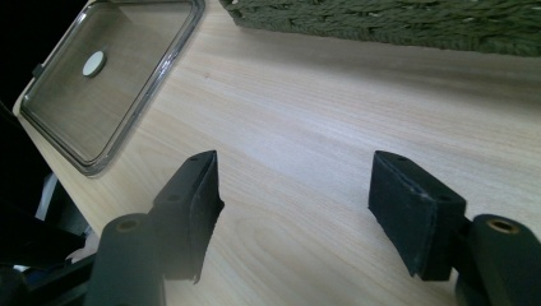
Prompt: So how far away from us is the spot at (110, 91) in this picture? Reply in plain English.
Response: It's about 11.5 in away.

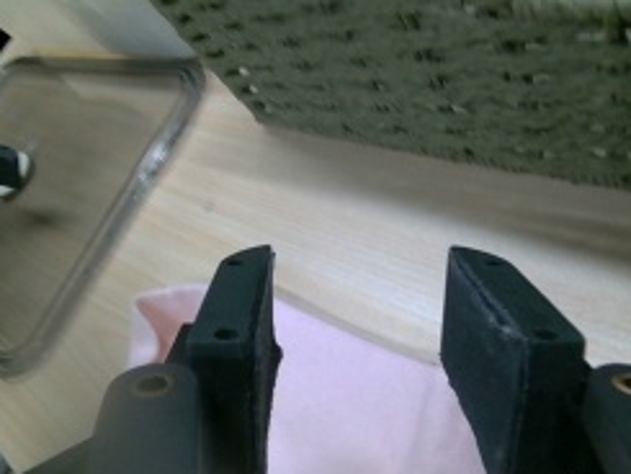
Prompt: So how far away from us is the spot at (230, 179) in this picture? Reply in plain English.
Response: It's about 10.6 in away.

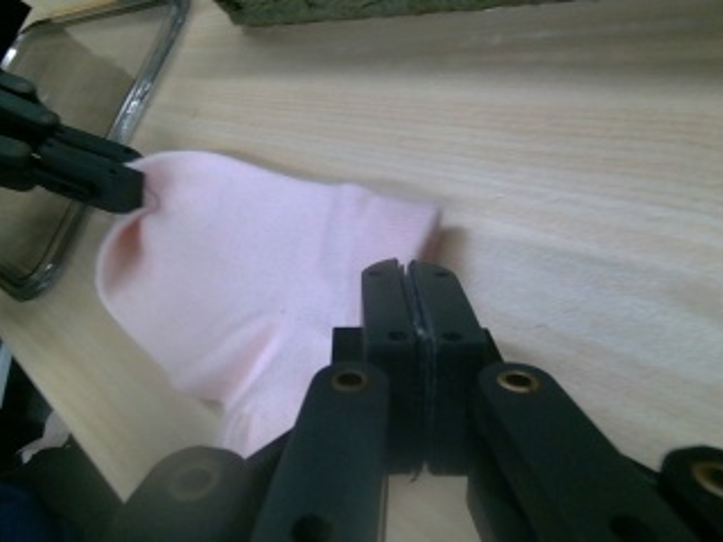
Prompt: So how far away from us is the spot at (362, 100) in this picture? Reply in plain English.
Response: It's about 6.8 in away.

